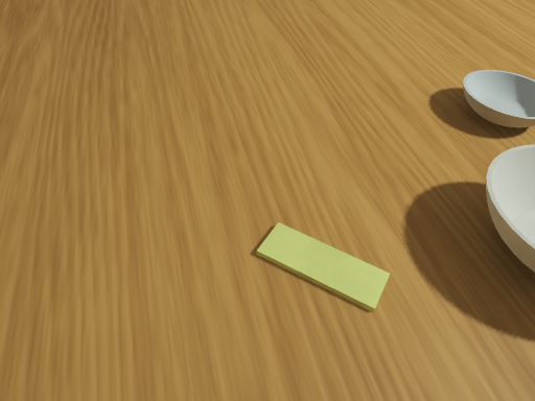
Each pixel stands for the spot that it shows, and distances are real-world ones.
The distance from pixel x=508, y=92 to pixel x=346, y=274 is 11 in.
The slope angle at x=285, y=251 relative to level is 0°.
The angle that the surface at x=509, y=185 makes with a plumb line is 39°.
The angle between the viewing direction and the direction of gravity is 45°.
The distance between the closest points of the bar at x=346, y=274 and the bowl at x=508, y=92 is 8 in.
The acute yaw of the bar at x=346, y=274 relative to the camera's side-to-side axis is 29°.
